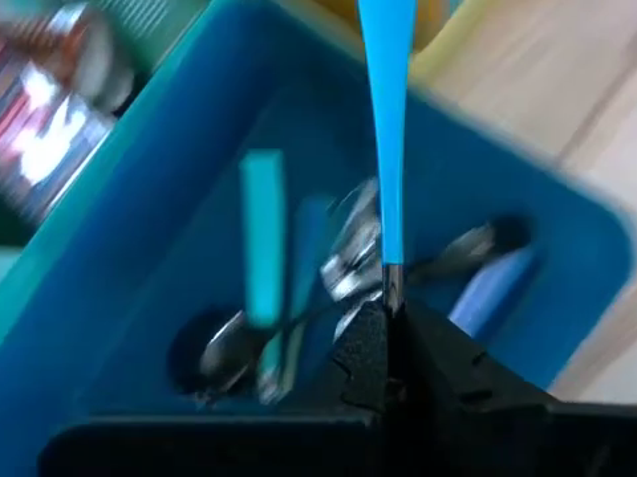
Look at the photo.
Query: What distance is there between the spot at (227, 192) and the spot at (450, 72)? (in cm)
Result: 13.7 cm
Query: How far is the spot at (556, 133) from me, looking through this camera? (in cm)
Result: 20.8 cm
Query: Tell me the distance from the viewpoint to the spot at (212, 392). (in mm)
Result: 239 mm
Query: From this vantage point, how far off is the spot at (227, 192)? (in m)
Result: 0.244 m
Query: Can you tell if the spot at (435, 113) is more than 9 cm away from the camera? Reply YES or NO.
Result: YES
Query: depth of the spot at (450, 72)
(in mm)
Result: 221 mm
